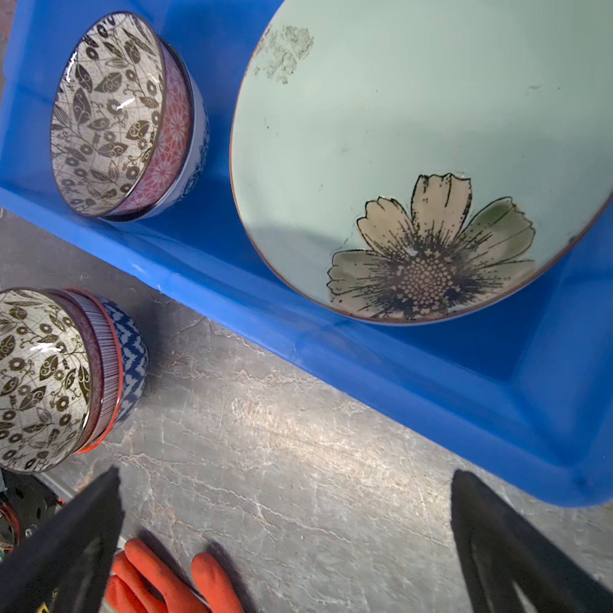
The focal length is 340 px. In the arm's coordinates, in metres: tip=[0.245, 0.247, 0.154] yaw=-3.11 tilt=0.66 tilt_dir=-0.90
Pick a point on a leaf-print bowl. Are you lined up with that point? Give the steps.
Leaf-print bowl: pixel (26, 348)
Where the gripper would land if lowered straight down: (374, 387)
Error right in the picture ≈ -0.262 m
Error up in the picture ≈ 0.020 m
Picture right, in the arm's axes = (cos(yaw), sin(yaw)) = (cos(-3.11), sin(-3.11)) = (-1.000, -0.032)
Picture up, in the arm's axes = (-sin(yaw), cos(yaw)) = (0.032, -1.000)
Move = error right × picture right + error up × picture up = -0.262 × (-1.000, -0.032) + 0.020 × (0.032, -1.000) = (0.263, -0.012) m
New position = tip + move = (0.245, 0.247) + (0.263, -0.012) = (0.508, 0.235) m
Length of the move = √(0.263² + (-0.012)²) = 0.263 m
Lined up (within 0.02 m)? 0.263 ≥ 0.02, so no
